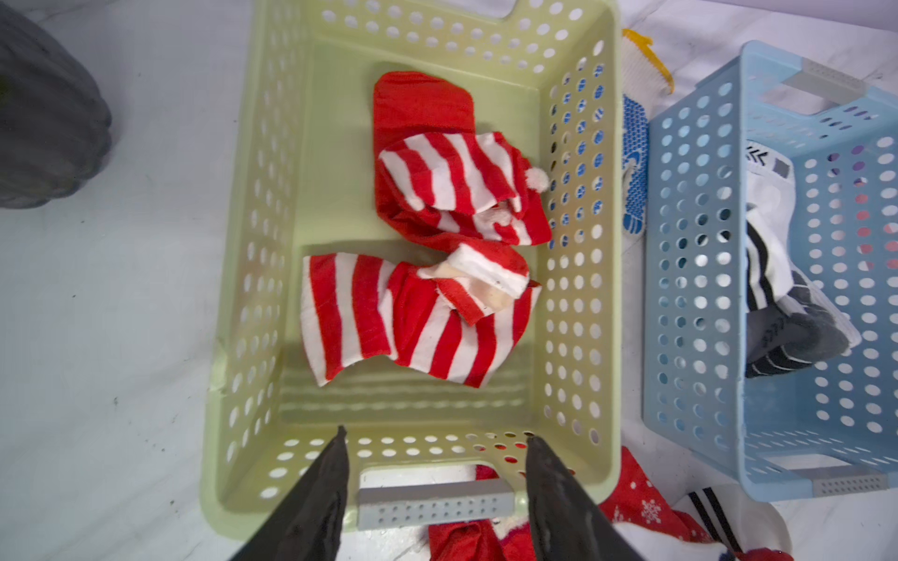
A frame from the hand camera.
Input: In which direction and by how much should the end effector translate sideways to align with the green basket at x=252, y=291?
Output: Close to 96 millimeters to the left.
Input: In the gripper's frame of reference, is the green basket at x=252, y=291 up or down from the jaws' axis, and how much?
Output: A correction of 10 millimeters up.
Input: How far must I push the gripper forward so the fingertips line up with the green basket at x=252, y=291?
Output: About 77 millimeters, forward only.
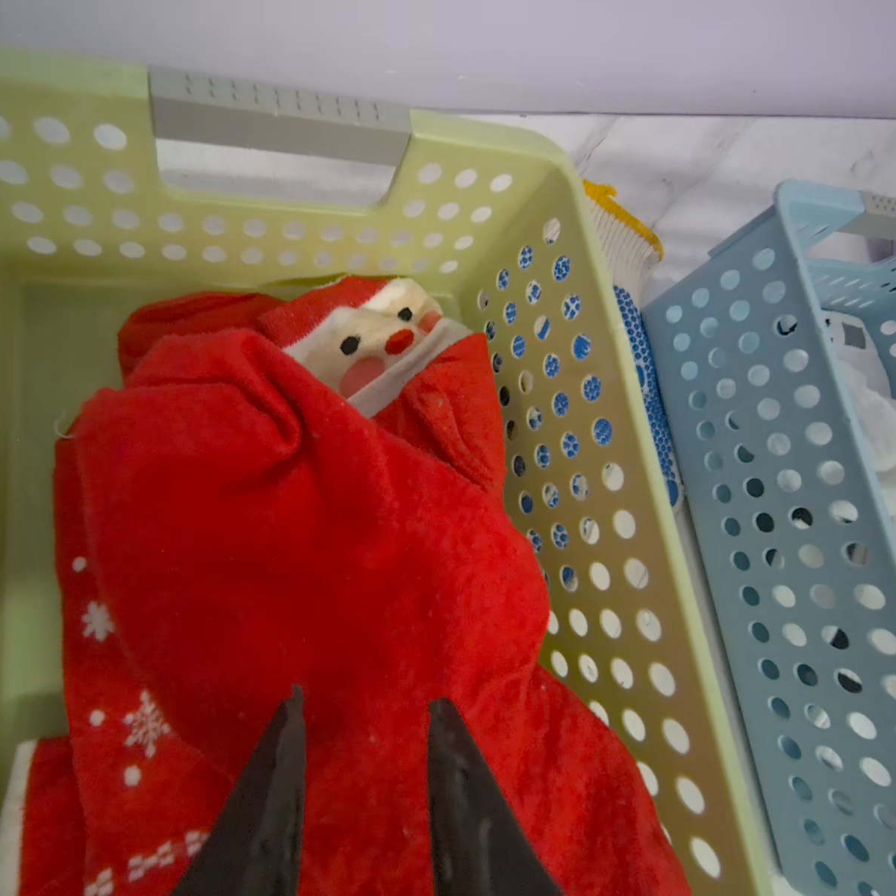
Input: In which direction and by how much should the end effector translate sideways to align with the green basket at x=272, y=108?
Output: Close to 30 millimeters to the left.
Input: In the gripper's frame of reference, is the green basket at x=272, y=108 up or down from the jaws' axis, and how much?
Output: A correction of 103 millimeters up.
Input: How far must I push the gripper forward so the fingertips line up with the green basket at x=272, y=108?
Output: About 114 millimeters, forward only.
